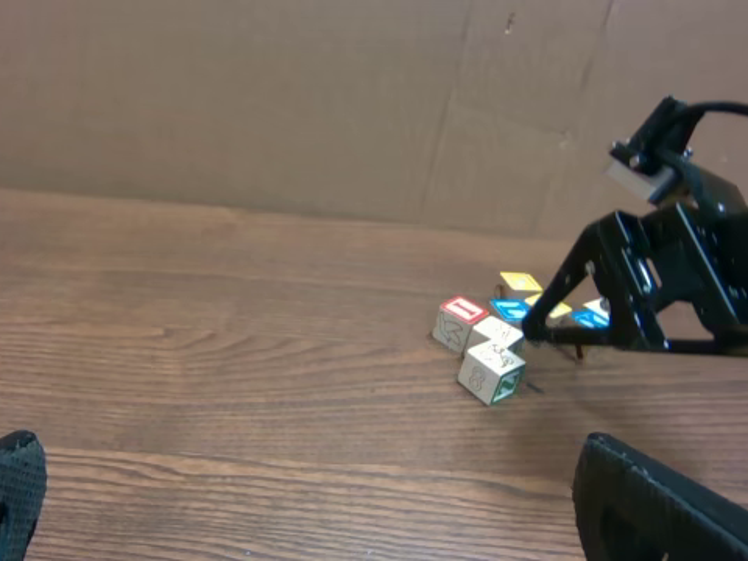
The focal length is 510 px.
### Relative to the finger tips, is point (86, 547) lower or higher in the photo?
Lower.

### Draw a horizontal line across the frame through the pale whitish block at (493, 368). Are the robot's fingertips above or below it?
Below.

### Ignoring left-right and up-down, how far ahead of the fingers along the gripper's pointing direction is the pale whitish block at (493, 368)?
21.6 cm.

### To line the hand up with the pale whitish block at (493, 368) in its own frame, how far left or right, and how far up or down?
Right by 13.1 cm and down by 13.5 cm.

